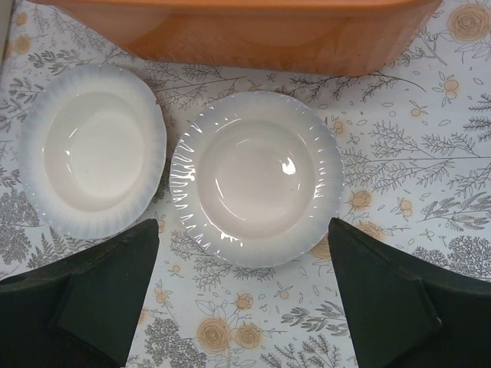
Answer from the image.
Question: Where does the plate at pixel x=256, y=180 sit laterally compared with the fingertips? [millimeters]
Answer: right: 13 millimeters

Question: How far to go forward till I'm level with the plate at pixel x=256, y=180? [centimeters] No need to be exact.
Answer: 14 centimeters

